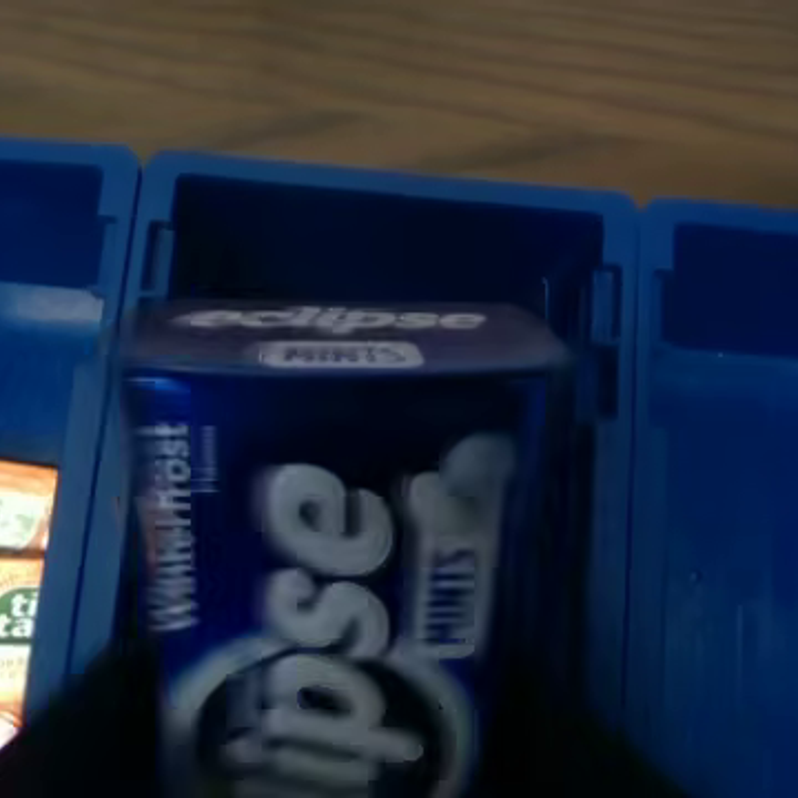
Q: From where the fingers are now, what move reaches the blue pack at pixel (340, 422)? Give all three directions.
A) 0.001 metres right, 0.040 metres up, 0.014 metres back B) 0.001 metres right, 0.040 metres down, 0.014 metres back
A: A
